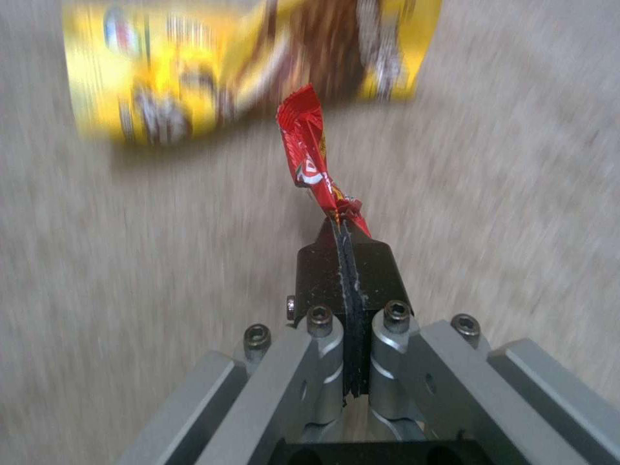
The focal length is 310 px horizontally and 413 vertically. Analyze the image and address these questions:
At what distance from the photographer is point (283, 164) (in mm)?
160

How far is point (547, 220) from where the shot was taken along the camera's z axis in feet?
0.581

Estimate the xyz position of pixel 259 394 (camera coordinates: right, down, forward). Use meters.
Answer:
(-0.011, 0.026, 0.066)

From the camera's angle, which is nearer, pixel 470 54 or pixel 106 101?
pixel 106 101

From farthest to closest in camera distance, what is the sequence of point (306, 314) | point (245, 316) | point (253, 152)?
point (253, 152) > point (245, 316) > point (306, 314)

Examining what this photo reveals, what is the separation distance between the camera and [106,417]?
97 millimetres

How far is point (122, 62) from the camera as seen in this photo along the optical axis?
13.8cm

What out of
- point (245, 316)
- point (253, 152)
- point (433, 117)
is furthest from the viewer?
point (433, 117)

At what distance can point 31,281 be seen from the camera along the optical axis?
0.361 ft

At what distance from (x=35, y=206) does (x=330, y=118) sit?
0.141 metres

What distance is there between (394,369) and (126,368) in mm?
87

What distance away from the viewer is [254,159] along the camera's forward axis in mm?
157

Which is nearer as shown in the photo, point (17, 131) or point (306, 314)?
point (306, 314)

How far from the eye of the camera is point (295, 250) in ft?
0.454

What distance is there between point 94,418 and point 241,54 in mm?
130

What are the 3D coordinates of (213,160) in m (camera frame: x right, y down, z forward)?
(-0.047, -0.026, 0.151)

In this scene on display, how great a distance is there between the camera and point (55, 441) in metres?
0.092

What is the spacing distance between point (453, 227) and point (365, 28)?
0.097 metres

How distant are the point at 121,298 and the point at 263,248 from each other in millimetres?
55

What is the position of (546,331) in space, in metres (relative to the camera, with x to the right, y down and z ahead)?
(0.108, 0.034, 0.142)

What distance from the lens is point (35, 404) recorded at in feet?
0.311

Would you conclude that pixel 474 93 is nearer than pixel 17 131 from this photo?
No
